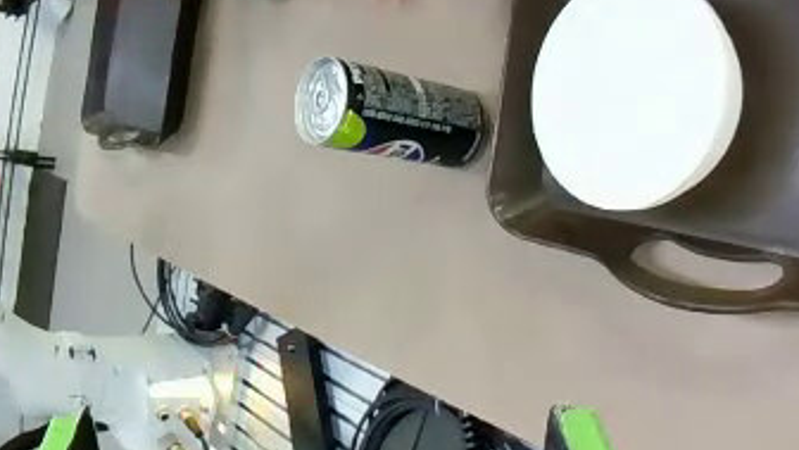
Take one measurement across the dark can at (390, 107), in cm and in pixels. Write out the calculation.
Physical span: about 4.6 cm
Edges: (382, 153), (397, 76)
Apparent span = sqrt((397 - 382)^2 + (153 - 76)^2) = 78 px
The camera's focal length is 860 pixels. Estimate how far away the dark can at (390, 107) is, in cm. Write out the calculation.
Depth = focal length * physical span / apparent span = 860 * 4.6 / 78 = 50.7 cm
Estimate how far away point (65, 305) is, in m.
4.149
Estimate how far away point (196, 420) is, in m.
1.053
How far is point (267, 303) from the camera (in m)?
0.741
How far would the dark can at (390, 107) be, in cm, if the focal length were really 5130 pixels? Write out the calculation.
Depth = focal length * physical span / apparent span = 5130 * 4.6 / 78 = 302.5 cm
